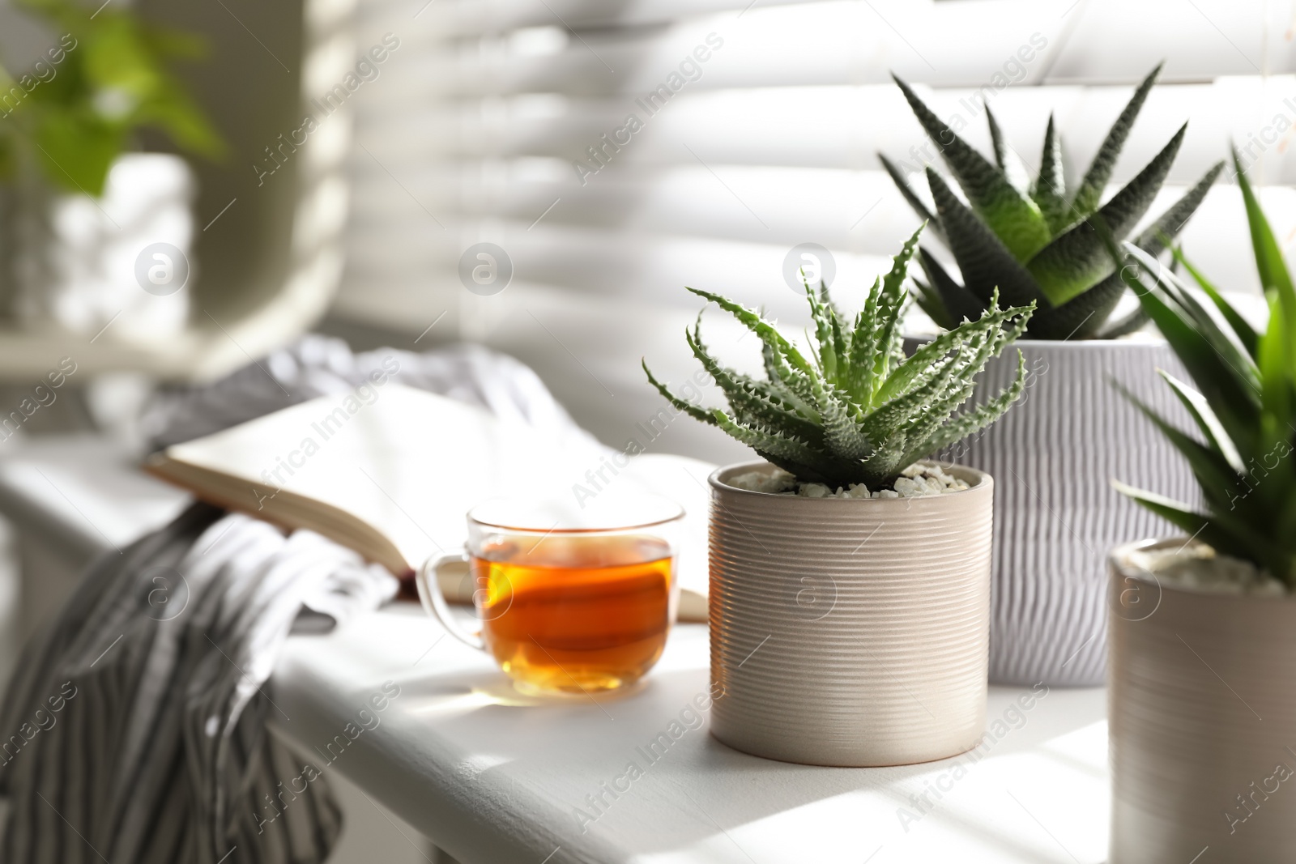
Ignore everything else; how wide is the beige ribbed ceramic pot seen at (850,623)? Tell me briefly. About 9.1 cm, judging by the image.
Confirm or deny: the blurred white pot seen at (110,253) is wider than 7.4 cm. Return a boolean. true
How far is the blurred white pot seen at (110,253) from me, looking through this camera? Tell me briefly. The blurred white pot seen at (110,253) sits about 141.8 cm away.
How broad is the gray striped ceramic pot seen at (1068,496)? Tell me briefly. Close to 12.3 cm.
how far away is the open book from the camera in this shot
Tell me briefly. 88.9 cm, roughly.
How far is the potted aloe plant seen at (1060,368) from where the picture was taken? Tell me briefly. Estimated at 67.6 cm.
